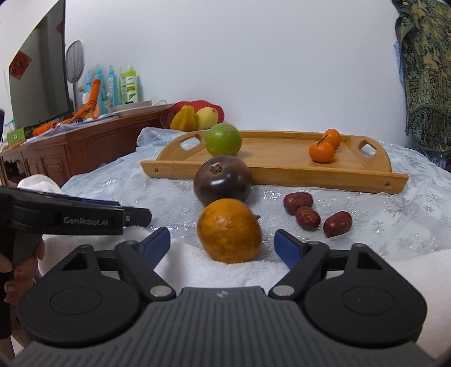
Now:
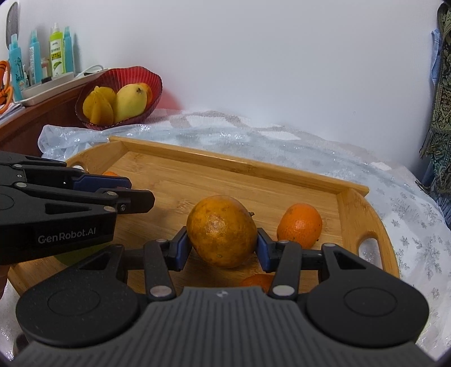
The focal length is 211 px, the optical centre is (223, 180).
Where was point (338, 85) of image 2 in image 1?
[338, 100]
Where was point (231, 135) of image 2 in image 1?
hidden
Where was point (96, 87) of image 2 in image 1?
[185, 106]
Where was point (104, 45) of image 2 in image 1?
[167, 85]
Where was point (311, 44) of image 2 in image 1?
[316, 75]
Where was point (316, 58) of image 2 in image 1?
[321, 84]
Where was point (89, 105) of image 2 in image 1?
[180, 116]
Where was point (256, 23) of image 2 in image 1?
[280, 66]
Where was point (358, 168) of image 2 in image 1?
hidden
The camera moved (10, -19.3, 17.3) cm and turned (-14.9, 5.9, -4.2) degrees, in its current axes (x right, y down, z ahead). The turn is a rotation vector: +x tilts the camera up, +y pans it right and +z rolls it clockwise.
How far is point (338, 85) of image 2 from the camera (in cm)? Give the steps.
Match in image 1: (338, 100)
Lens distortion: too large to triangulate
Depth ≈ 41.1 cm
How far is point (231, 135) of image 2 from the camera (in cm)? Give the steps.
Match in image 1: hidden, so can't triangulate
Depth ≈ 38.3 cm
